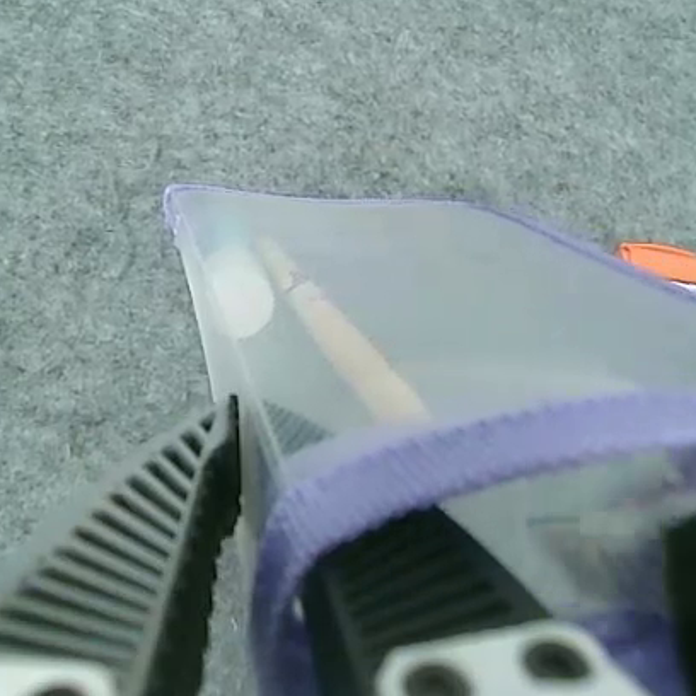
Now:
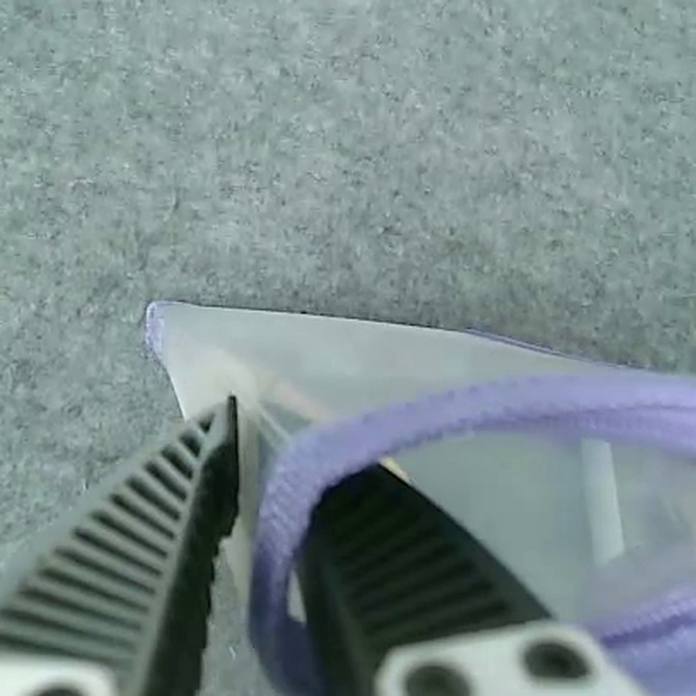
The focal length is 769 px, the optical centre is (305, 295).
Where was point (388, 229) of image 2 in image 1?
[384, 175]
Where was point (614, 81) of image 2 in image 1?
[616, 17]
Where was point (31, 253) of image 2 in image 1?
[3, 207]
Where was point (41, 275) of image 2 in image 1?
[14, 230]
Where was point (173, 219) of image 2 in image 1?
[155, 168]
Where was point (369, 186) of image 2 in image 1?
[362, 132]
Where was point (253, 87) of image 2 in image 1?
[236, 29]
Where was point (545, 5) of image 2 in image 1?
out of view
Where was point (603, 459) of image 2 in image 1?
hidden
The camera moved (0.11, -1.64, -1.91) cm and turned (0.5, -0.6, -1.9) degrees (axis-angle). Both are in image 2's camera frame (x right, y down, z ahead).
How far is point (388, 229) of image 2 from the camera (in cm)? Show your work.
Match in image 1: (384, 175)
Lens distortion: small
Without the rotation = (384, 175) rotated by (-0.5, 0.6, 1.9) degrees = (396, 185)
Shift in y = 185 - 229 = -44 px
Pixels from centre = 185 - 295 = -110 px
Depth = (focal length · move down - pixels from centre · move ahead) / shift = (769 · (-1.64) - (-110) · (-1.91)) / (-44) = (-1261.16 - 210.1) / (-44) = -1471.26 / (-44) = 33.4 cm
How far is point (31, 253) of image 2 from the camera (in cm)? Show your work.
Match in image 1: (3, 207)
Lens distortion: small
Without the rotation = (3, 207) rotated by (-0.5, 0.6, 1.9) degrees = (16, 204)
Shift in y = 204 - 253 = -49 px
Pixels from centre = 204 - 295 = -91 px
Depth = (focal length · move down - pixels from centre · move ahead) / shift = (769 · (-1.64) - (-91) · (-1.91)) / (-49) = (-1261.16 - 173.81) / (-49) = -1434.97 / (-49) = 29.3 cm
